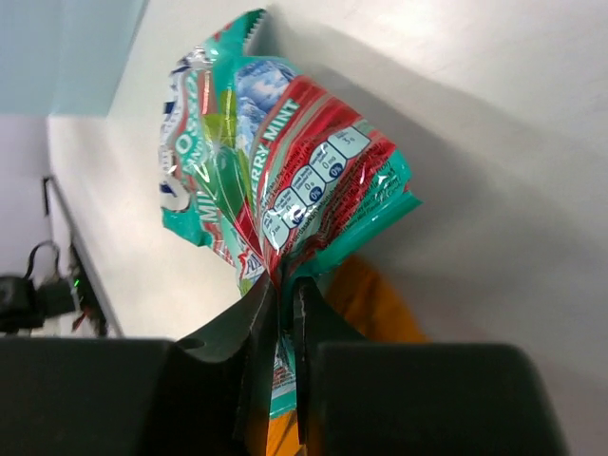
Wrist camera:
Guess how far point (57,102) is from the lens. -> approx. 35.7 cm
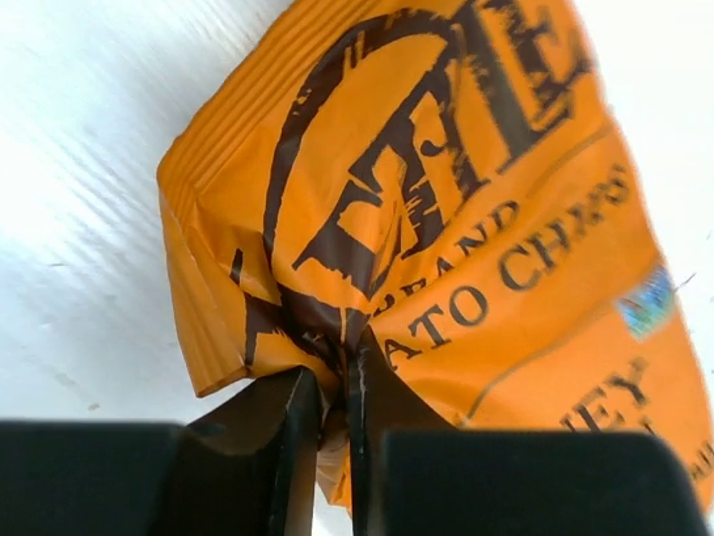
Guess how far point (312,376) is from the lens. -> approx. 11.2 cm
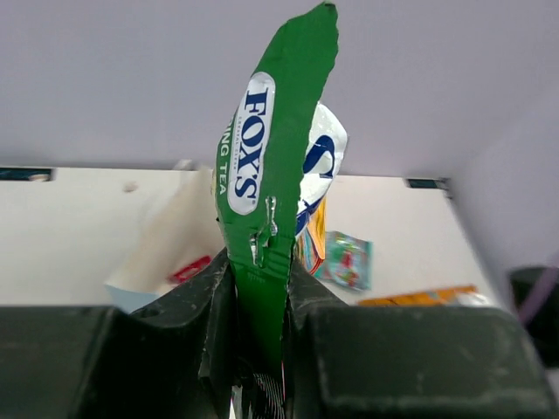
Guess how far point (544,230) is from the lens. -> approx. 76.3 cm
